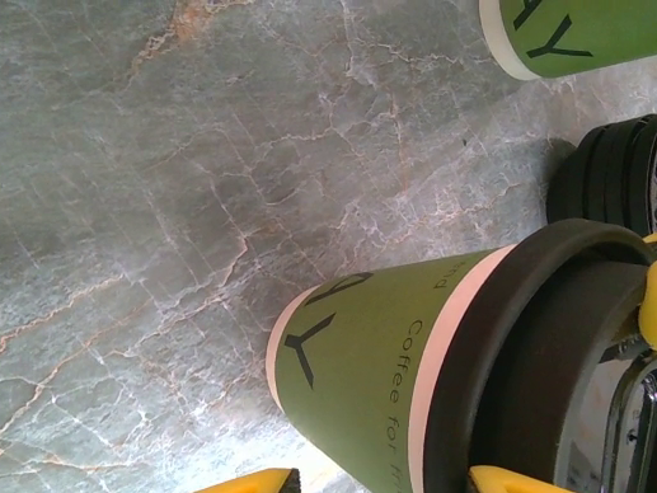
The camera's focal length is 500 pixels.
(1) Is the black lid near (517,369) further than 2 cm from the axis the gripper points along? (Y/N)
Solution: Y
(2) From the camera's view, to reach the dark green takeout coffee cup near (352,381), which way must the black lid near (517,369) travel horizontally?
Solution: left
